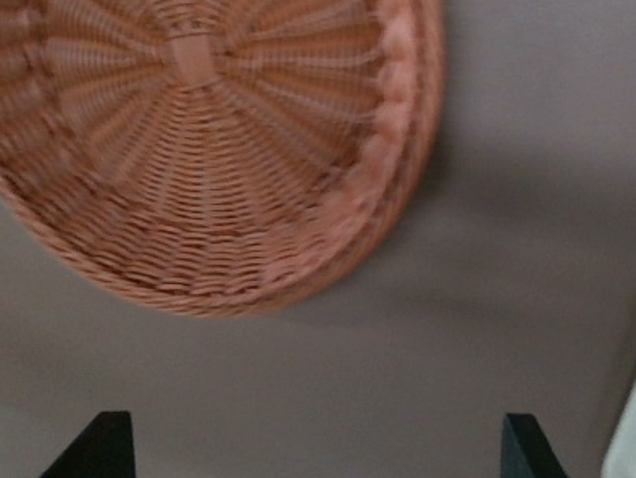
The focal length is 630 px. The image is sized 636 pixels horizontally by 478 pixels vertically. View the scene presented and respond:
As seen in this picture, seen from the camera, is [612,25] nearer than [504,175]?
Yes

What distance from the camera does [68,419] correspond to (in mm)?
515

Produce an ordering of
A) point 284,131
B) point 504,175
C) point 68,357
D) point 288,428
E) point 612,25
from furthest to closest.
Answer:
point 68,357
point 288,428
point 284,131
point 504,175
point 612,25

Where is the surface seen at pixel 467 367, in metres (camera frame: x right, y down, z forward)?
(0.096, 0.082, 0.396)

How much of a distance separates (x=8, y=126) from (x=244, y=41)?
0.524 feet

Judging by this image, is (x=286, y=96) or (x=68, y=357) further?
(x=68, y=357)

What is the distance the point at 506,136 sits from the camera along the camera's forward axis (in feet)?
1.131

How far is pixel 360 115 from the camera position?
13.91 inches

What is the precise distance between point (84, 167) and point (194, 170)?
7.7cm

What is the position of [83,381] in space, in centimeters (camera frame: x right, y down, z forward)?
(-17.9, 10.9, 49.8)

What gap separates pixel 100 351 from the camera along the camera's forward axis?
1.587 feet

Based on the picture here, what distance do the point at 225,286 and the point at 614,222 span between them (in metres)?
0.227

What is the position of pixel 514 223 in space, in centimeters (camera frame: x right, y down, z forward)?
(11.5, -0.9, 35.8)

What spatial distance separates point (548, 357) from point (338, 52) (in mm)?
222

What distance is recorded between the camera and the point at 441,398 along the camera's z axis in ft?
1.339

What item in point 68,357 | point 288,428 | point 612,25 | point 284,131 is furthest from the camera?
point 68,357

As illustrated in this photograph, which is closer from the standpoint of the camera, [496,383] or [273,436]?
[496,383]

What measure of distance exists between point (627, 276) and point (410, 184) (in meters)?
0.143

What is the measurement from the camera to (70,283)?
0.473 meters

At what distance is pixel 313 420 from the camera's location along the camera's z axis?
444mm

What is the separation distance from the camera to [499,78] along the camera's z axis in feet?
1.103

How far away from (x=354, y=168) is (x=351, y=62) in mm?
60

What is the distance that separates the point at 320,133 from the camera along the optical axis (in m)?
0.368
